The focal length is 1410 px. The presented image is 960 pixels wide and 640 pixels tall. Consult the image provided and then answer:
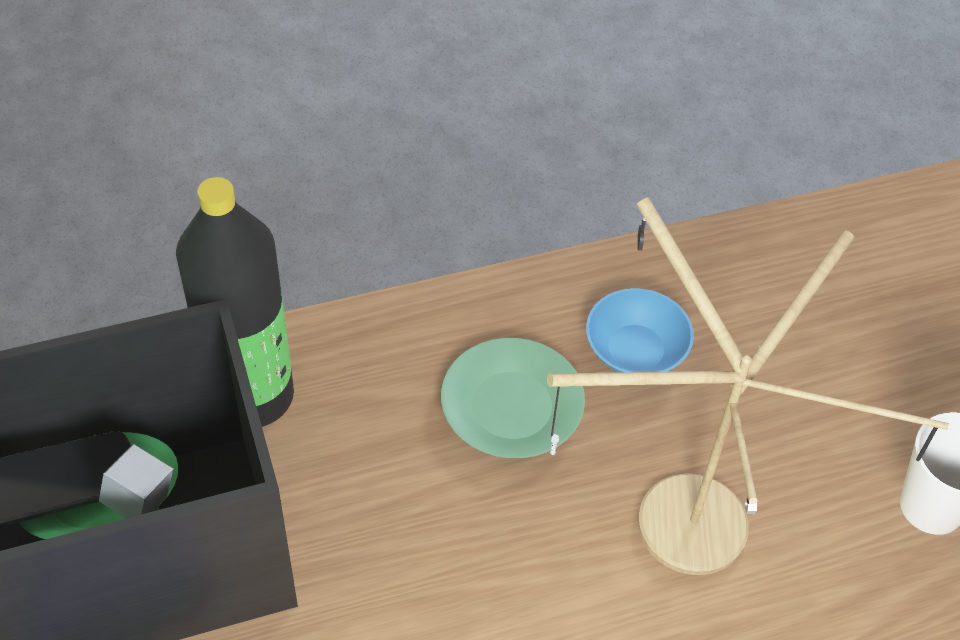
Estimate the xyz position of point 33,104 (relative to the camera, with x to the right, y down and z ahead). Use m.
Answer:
(-0.815, -0.394, 2.566)

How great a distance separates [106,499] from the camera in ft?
3.856

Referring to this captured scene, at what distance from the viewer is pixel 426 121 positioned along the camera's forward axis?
8.448ft

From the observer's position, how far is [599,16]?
276.1 cm

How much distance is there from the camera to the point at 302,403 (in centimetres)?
143.9

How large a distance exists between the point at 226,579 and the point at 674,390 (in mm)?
511

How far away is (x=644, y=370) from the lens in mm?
1472

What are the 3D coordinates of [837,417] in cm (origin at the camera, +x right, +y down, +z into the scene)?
(36.9, 10.1, 145.1)

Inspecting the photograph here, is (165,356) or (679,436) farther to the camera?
(679,436)

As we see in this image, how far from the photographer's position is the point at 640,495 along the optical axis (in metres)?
1.388

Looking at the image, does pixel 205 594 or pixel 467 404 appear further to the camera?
pixel 467 404

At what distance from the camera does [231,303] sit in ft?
4.104

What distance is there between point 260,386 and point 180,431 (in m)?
0.089

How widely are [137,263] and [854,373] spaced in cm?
131.2

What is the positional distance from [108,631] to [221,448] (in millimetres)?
235

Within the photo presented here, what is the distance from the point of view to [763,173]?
2526mm

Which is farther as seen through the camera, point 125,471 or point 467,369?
point 467,369

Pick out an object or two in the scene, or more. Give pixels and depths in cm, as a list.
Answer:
- plate (510, 398): 144.6 cm
- cube (135, 483): 115.7 cm
